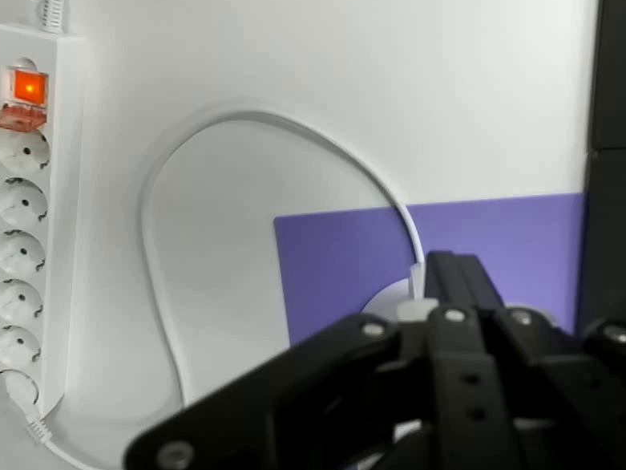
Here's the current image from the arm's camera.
<question>Tell me how far into the scene the white table at 474,57 sits, measured from the camera. Answer in a sentence.</question>
<answer>The camera is separated from the white table at 474,57 by 42.9 centimetres.</answer>
<question>How far is the rocker switch at 30,88 located from pixel 201,363? Answer in a sentence.</question>
<answer>The segment joining the rocker switch at 30,88 and pixel 201,363 has a length of 26.3 centimetres.</answer>
<question>Give me the depth of pixel 582,33. Answer in a sentence.</question>
<answer>In this image, the depth of pixel 582,33 is roughly 41.7 centimetres.</answer>
<question>Let me know the depth of the rocker switch at 30,88. Answer in a sentence.</question>
<answer>Judging by eye, the rocker switch at 30,88 is 43.1 centimetres from the camera.</answer>
<question>At what distance from the camera does the power strip at 62,200 appear? Answer in a sentence.</question>
<answer>The camera sees the power strip at 62,200 at a depth of 47.0 centimetres.</answer>
<question>i need the depth for the purple mat at 329,273
Answer in a sentence.</question>
<answer>In this image, the depth of the purple mat at 329,273 is roughly 49.5 centimetres.</answer>
